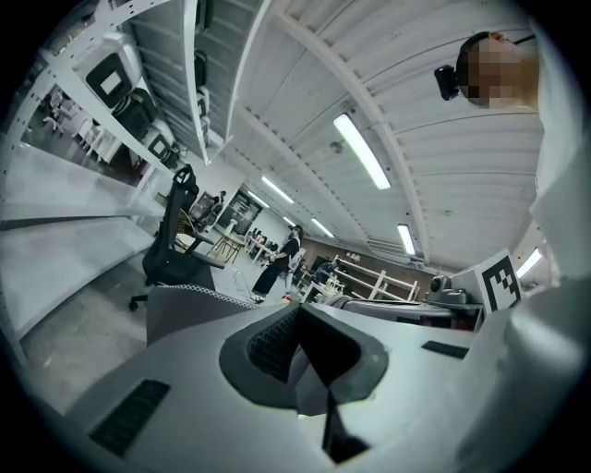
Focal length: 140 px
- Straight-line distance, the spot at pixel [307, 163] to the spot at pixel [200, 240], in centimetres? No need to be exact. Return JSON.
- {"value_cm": 268}
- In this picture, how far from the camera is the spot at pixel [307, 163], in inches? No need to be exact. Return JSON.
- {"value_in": 115}
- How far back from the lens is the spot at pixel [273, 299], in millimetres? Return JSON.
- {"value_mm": 2698}
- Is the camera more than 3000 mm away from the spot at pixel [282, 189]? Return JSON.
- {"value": true}
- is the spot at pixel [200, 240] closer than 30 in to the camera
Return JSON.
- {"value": false}
